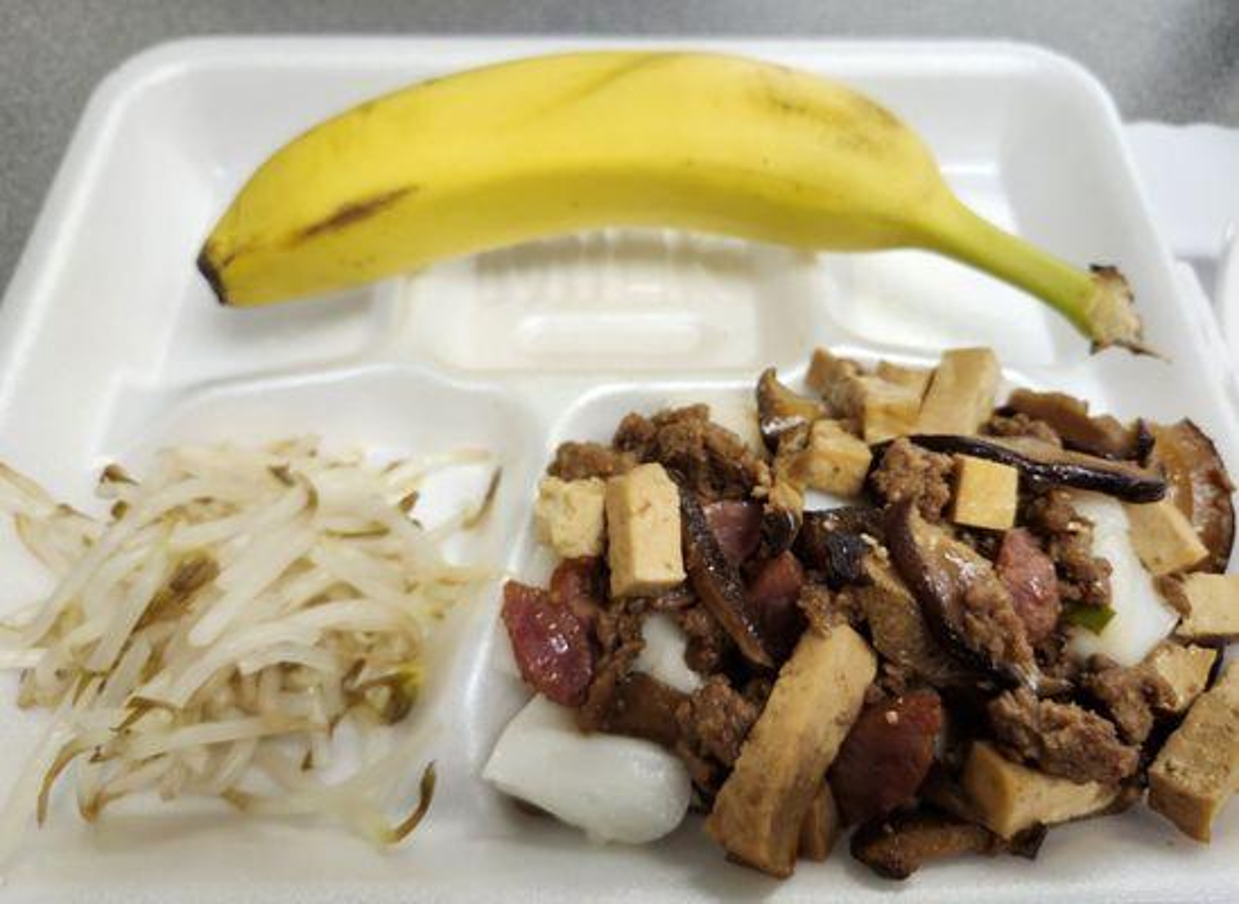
distance from the yellow banana at (613, 175) to the stir-fried dish at (878, 620) is roughly 10.5 cm
The picture puts the sliced sausage at (887, 755) at a depth of 20.3 cm.
The distance from the camera to the yellow banana is 26.3 cm.
The picture puts the cooked vegetable piece at (1054, 464) at a depth of 22.1 cm.
Between the sliced sausage at (887, 755) and the fried tofu cube at (792, 749), the distance is 1.5 cm.
Of point (455, 96) and the stir-fried dish, the more remote from the camera is point (455, 96).
Relative to the camera, the fried tofu cube at (792, 749) sits at a depth of 20.1 cm.
Going straight from the cooked vegetable piece at (1054, 464) to point (455, 96) covers 13.4 cm.
